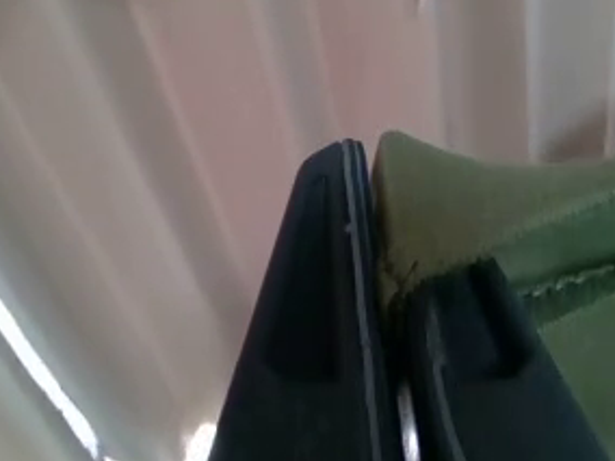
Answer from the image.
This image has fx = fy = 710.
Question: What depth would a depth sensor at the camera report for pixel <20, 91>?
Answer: 64 cm

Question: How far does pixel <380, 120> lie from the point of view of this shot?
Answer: 87 cm

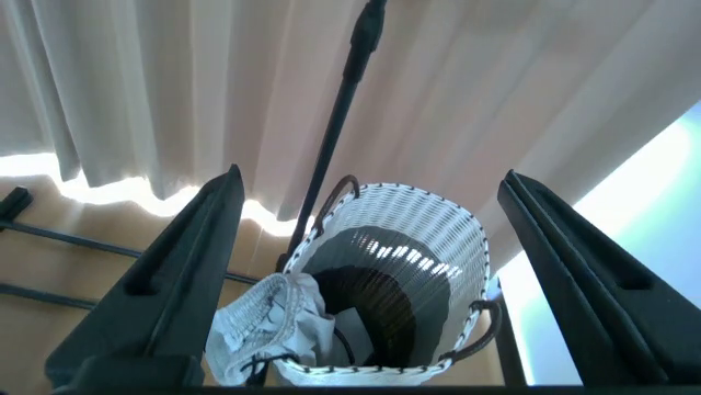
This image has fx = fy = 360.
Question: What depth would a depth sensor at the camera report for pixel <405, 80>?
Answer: 80 cm

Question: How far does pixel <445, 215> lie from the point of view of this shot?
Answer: 80 cm

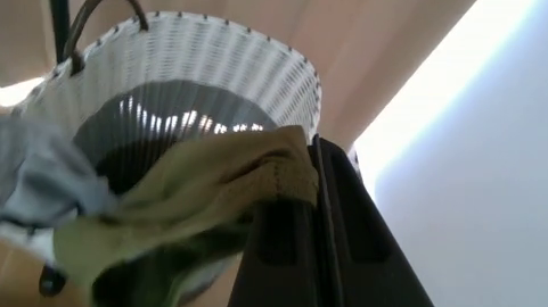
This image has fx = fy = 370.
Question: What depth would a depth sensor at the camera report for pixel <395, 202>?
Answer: 87 cm

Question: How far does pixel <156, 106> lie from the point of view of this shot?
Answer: 68 cm

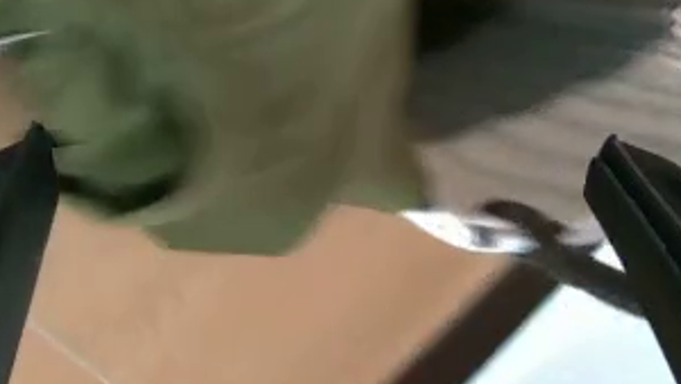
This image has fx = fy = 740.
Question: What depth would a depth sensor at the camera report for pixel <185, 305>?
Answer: 69 cm

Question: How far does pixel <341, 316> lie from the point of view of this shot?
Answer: 77 cm

